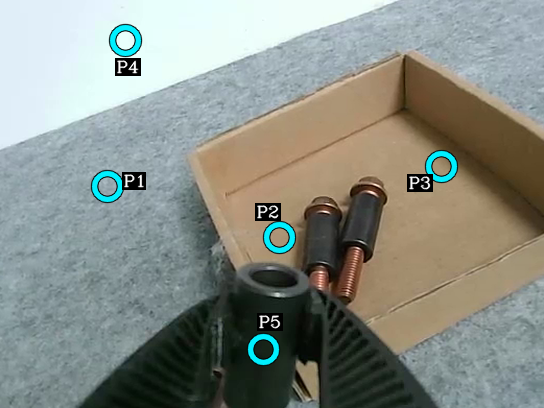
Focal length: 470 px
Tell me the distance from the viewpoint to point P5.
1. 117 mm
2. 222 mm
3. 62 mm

1

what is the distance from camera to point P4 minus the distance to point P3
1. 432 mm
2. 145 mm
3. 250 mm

2

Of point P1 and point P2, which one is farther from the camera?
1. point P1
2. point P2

1

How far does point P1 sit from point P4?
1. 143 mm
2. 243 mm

1

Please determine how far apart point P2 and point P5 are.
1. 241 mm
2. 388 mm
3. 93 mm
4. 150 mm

4

